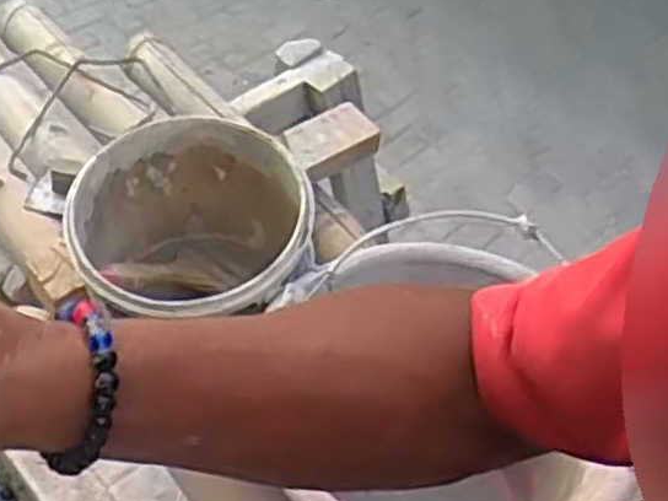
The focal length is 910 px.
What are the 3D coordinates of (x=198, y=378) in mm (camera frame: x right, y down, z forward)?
(-48, 45, 321)

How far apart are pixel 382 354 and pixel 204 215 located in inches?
17.98

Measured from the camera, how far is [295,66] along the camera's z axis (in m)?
1.11

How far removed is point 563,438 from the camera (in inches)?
14.62

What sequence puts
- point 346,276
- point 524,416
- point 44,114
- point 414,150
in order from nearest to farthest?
point 524,416, point 346,276, point 44,114, point 414,150

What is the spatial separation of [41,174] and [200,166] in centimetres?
23.5

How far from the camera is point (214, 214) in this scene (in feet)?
2.61

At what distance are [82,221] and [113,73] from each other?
1.185 feet

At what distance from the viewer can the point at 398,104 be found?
9.493ft

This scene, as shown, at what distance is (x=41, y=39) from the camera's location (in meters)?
1.03

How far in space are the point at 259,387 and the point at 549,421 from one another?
11.7cm

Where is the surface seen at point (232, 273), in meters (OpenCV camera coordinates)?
(-0.085, 0.019, 0.766)

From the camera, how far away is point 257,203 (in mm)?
799

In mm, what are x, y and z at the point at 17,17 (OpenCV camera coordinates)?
(-367, -271, 1039)

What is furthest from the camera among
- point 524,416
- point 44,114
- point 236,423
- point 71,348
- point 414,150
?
point 414,150

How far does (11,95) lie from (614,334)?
2.618 feet

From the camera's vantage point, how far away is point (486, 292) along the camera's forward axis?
15.52 inches

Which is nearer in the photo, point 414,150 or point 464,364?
point 464,364

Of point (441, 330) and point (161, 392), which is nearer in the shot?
point (161, 392)

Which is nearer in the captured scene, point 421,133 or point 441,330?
point 441,330

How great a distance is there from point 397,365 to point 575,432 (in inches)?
2.92

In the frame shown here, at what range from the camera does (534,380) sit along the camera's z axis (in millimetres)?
360

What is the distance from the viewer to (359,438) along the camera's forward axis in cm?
36.6
